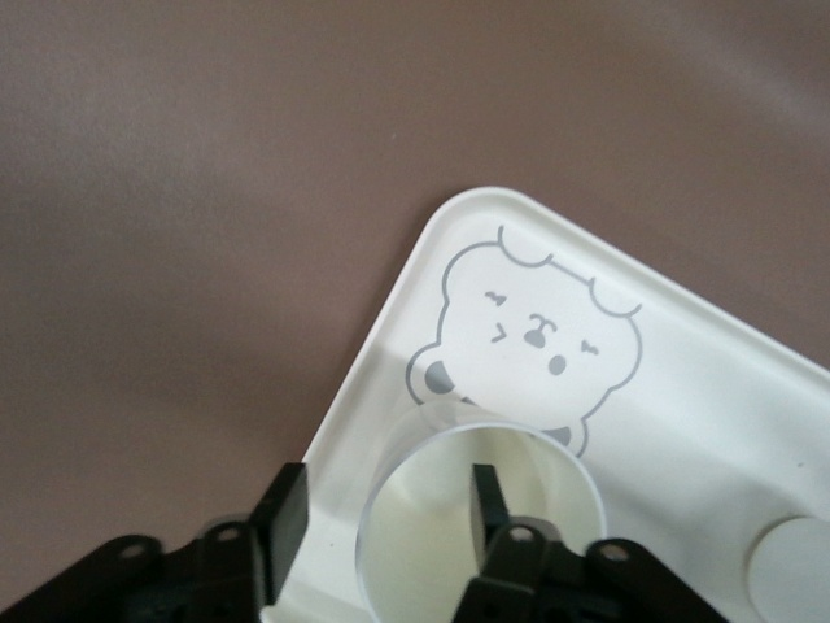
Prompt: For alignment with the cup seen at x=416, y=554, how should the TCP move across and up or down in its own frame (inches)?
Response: Move 0.4 in to the right and 1.4 in down.

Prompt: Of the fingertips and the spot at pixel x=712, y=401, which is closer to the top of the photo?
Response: The spot at pixel x=712, y=401 is nearer the top of the photo than the fingertips.

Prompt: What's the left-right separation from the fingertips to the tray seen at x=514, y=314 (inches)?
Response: Approximately 2.1 in to the right.

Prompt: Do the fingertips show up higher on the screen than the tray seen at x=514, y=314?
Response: No.

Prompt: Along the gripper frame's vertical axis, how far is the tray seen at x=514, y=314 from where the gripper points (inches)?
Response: Shift 2.3 in up.

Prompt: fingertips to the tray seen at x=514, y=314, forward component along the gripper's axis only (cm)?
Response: 7.2 cm or so.

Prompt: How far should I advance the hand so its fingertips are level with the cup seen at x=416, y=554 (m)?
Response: Close to 0.033 m.

